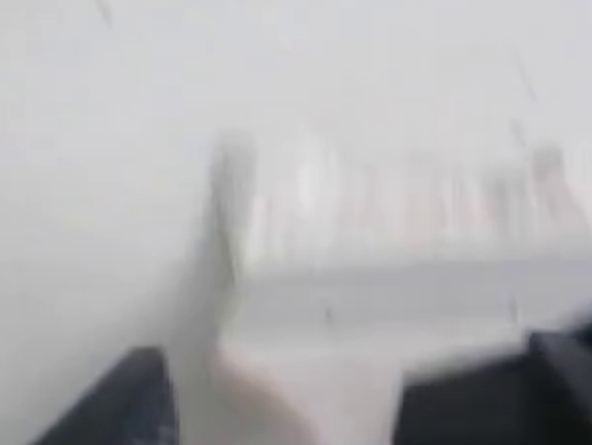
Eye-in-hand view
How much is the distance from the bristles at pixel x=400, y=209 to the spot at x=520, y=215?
Approximately 3.4 cm.

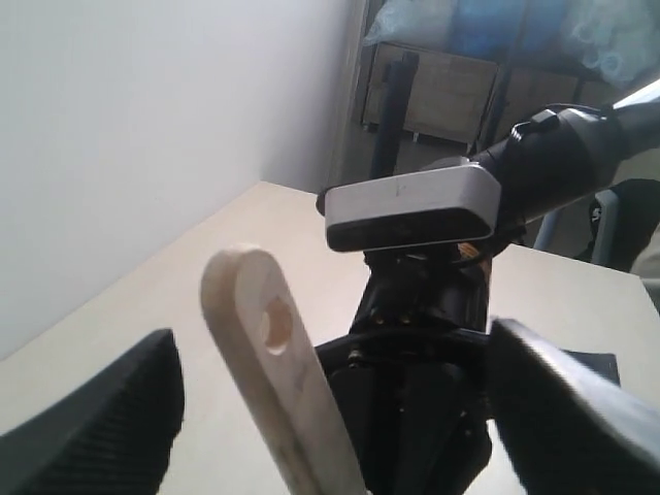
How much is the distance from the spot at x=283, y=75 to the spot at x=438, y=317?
Approximately 80.6 cm.

